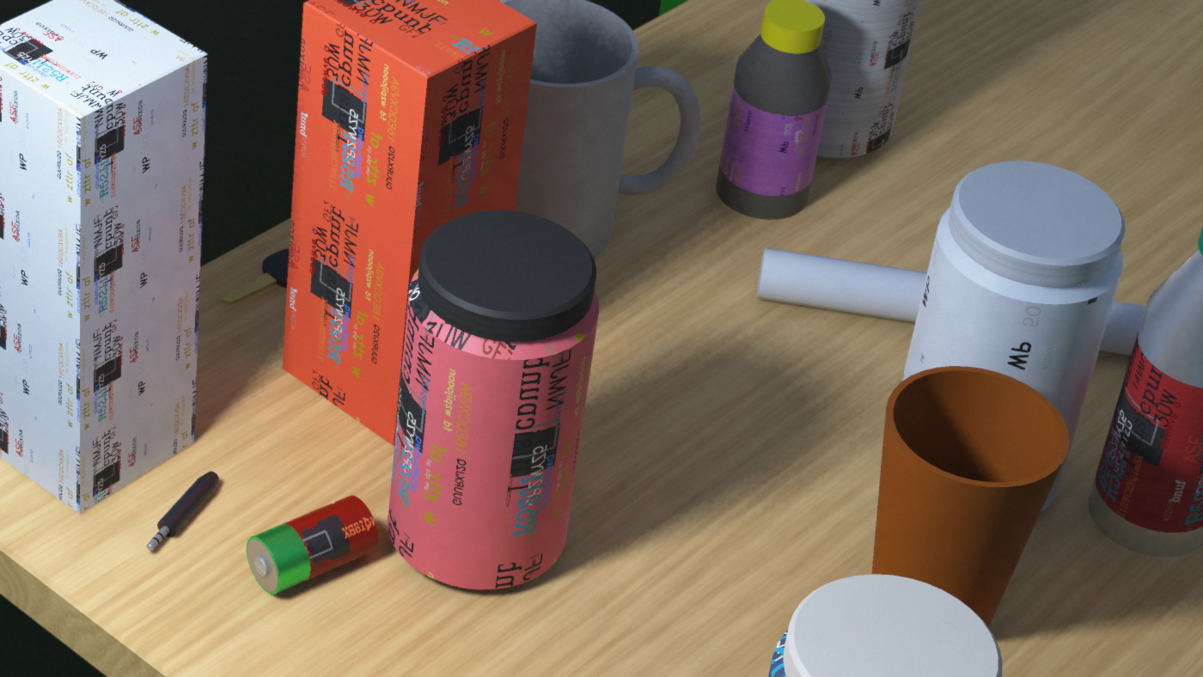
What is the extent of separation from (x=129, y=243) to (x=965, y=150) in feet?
1.744

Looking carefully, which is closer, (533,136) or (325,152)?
(325,152)

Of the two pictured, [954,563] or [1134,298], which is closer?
[954,563]

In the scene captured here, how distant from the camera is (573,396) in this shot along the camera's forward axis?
45.63 inches

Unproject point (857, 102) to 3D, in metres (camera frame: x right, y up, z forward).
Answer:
(0.132, 0.121, 1.467)

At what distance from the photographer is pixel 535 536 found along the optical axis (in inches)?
47.09

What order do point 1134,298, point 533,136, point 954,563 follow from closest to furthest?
point 954,563
point 533,136
point 1134,298

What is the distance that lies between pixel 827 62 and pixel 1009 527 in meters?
0.362

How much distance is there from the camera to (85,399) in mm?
1183

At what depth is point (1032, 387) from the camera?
48.25 inches

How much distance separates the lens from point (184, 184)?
3.824 feet

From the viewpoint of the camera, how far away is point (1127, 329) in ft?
4.512

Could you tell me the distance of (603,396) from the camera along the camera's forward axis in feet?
4.339

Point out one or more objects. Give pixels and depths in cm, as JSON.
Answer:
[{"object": "jar", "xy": [491, 399], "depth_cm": 113.9}, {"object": "plug", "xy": [185, 508], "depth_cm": 121.9}]

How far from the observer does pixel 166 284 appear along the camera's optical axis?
1189mm

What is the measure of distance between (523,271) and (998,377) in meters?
0.212

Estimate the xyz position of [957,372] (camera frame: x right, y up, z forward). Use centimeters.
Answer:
(15.0, -1.4, 120.1)

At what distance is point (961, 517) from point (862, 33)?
0.362 meters
